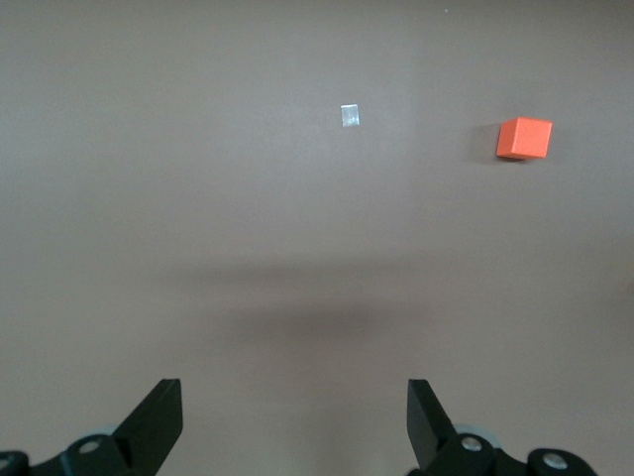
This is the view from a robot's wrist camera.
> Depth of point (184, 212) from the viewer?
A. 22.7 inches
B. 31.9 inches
A
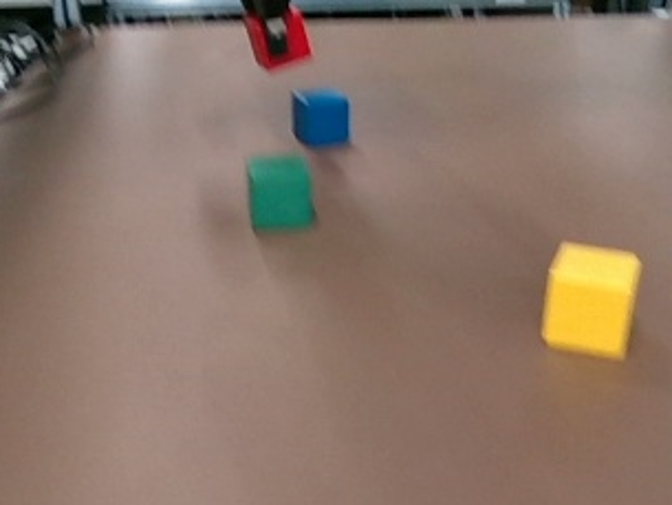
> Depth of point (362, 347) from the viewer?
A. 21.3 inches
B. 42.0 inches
A
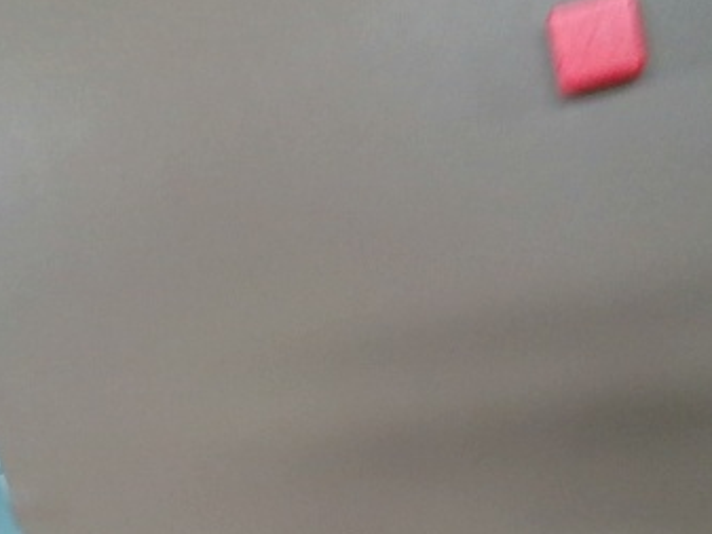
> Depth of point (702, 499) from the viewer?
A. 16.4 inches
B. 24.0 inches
B
